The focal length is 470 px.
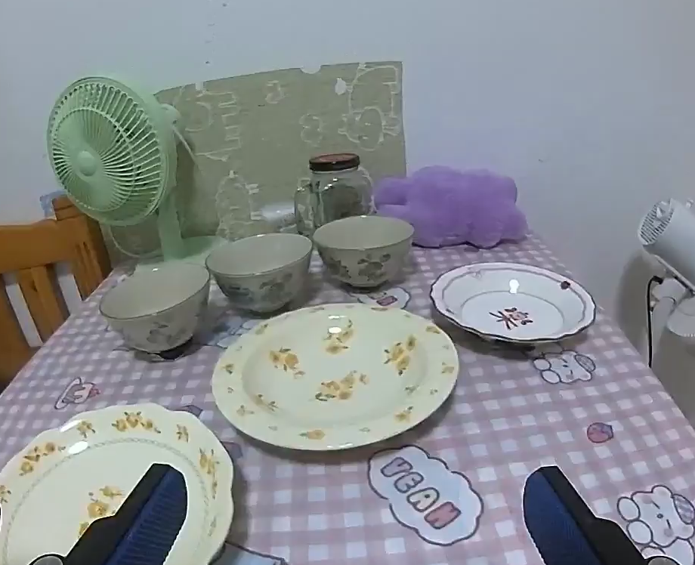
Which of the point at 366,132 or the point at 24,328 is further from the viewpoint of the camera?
the point at 24,328

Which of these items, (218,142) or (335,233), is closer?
(335,233)

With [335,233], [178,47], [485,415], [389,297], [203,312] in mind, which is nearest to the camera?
[485,415]

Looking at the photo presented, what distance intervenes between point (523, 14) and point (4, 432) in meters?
0.902

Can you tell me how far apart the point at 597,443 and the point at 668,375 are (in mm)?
851

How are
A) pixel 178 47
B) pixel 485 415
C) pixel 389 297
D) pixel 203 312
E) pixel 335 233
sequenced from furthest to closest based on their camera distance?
pixel 178 47 → pixel 335 233 → pixel 389 297 → pixel 203 312 → pixel 485 415

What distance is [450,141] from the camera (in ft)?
2.373

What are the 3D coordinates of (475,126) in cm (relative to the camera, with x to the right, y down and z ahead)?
(20.5, -25.8, 71.0)

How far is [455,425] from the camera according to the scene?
1.140ft

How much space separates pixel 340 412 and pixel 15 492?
0.281 meters

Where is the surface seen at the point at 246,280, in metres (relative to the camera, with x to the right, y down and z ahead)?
(-0.106, -0.003, 0.484)

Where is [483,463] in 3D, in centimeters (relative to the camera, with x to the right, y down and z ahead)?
(9.9, 12.9, 30.8)

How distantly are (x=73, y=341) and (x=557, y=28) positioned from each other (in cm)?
86.0

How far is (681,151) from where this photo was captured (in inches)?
27.31

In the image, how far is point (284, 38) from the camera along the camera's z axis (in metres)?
0.658

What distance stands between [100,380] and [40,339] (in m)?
0.612

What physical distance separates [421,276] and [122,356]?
384 mm

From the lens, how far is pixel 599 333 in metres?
0.449

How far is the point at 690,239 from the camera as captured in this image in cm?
56.9

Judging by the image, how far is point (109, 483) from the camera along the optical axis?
0.303 m

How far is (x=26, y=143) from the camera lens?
0.713 m

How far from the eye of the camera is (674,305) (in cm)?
64.5

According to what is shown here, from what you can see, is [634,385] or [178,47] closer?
[634,385]
